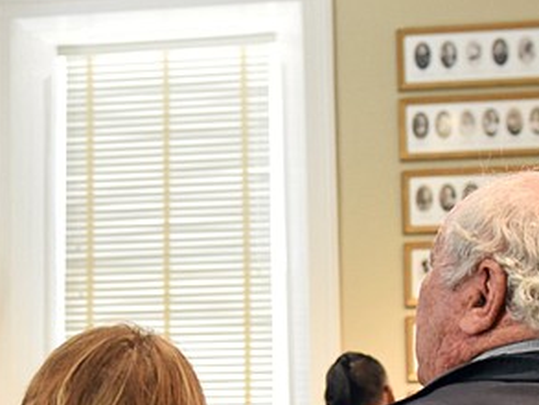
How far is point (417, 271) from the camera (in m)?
5.539
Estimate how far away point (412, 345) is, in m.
5.516
